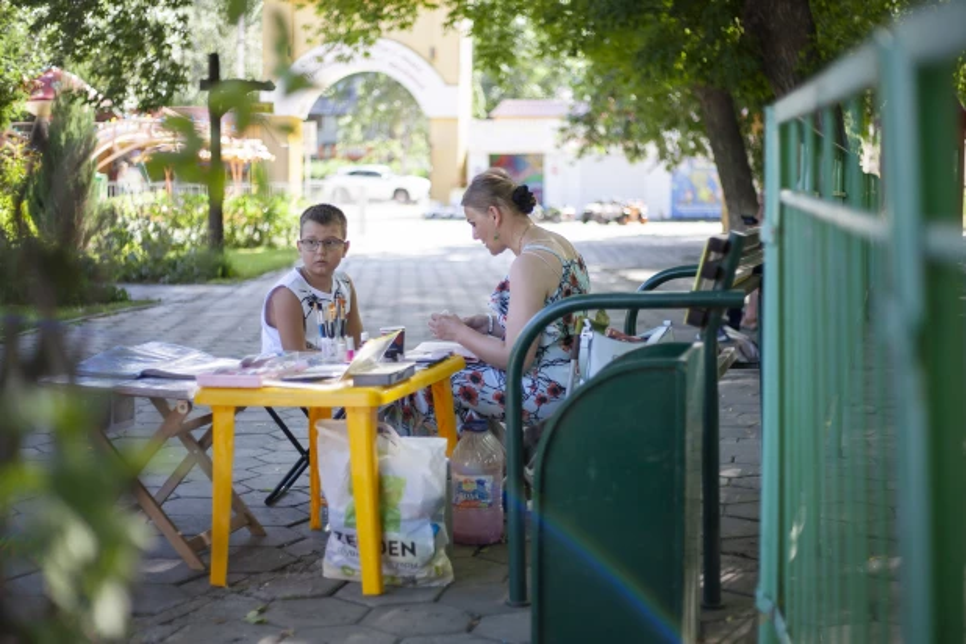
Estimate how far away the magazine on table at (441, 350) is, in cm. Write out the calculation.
Opposite edges: (405, 355), (477, 358)
Real size parallel to the image plane: about 28.5 cm
Apparent size = sqrt((477 - 405)^2 + (358 - 355)^2) = 72 px
Focal length: about 1280 px
Distance = focal length * real size / apparent size = 1280 * 28.5 / 72 = 506.7 cm
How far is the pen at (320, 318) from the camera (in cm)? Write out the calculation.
Opposite edges: (318, 301), (322, 338)
Real size parallel to the image plane: about 15.3 cm
Apparent size = sqrt((322 - 318)^2 + (338 - 301)^2) = 37 px
Distance = focal length * real size / apparent size = 1280 * 15.3 / 37 = 529.3 cm
